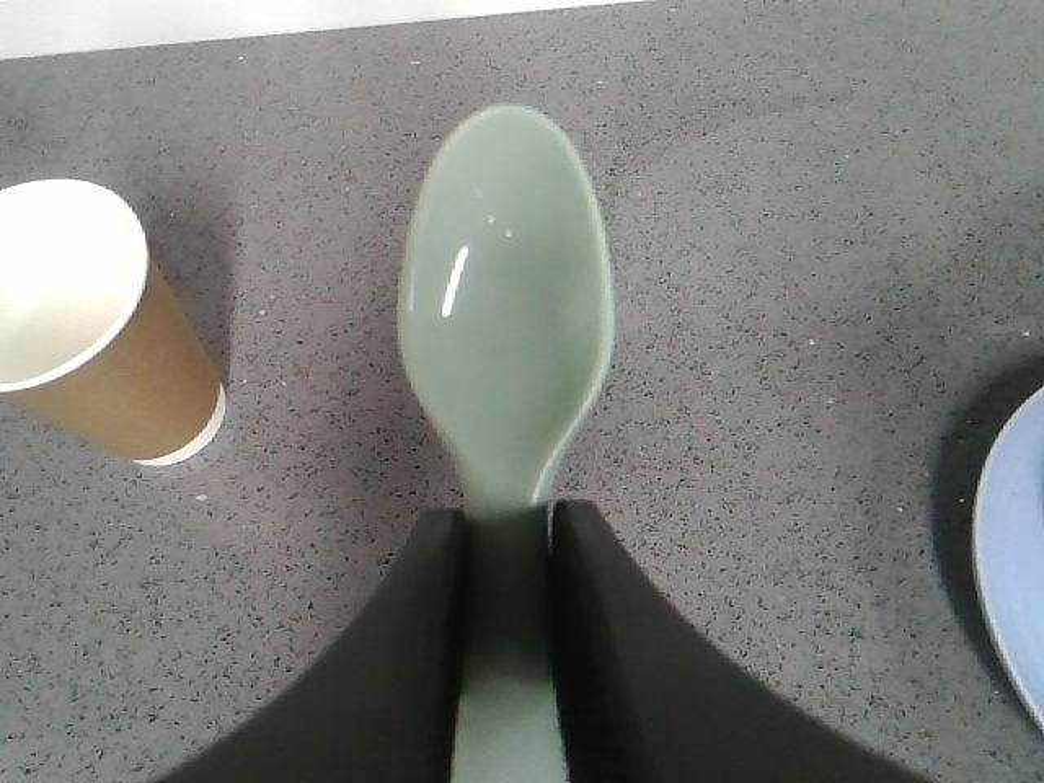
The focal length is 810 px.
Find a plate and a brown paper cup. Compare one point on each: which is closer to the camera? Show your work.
Plate: at (1008, 501), depth ~ 36.4 cm
Brown paper cup: at (103, 358), depth ~ 28.9 cm
Comparison: 28.9 < 36.4
Answer: brown paper cup
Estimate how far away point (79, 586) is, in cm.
37.2
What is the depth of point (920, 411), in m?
0.401
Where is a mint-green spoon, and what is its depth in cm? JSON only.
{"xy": [506, 294], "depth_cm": 15.2}
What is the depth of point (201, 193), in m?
0.478
